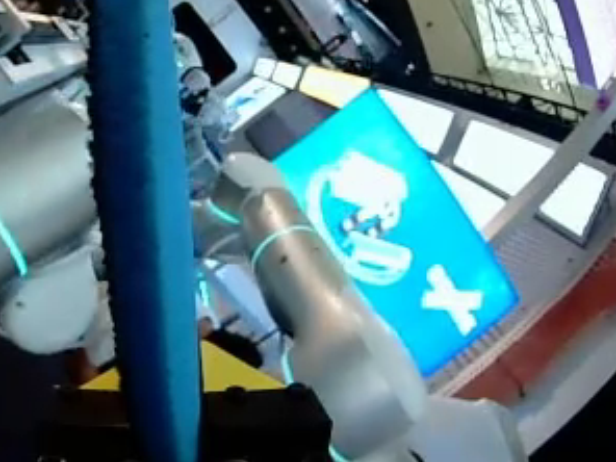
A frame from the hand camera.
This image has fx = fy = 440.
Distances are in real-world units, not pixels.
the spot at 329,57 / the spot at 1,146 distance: 684 centimeters.
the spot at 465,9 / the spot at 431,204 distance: 459 centimeters.
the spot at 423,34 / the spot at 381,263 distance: 532 centimeters.
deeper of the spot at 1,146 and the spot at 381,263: The spot at 381,263.
